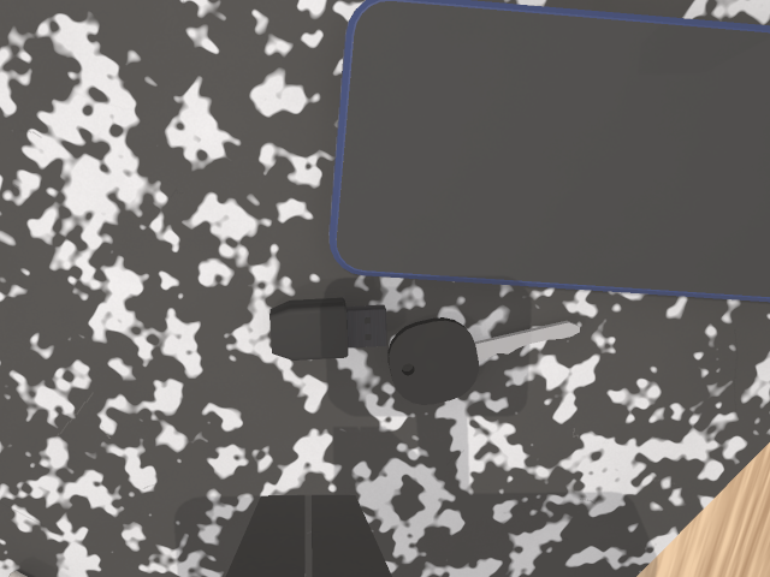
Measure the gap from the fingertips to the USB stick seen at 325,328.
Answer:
Approx. 0.091 meters
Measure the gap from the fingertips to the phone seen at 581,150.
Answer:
Approx. 0.132 meters
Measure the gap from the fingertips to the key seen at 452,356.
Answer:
Approx. 0.110 meters
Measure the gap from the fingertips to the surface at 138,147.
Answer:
Approx. 0.123 meters
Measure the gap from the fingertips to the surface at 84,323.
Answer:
Approx. 0.122 meters
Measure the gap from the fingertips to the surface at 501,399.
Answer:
Approx. 0.124 meters
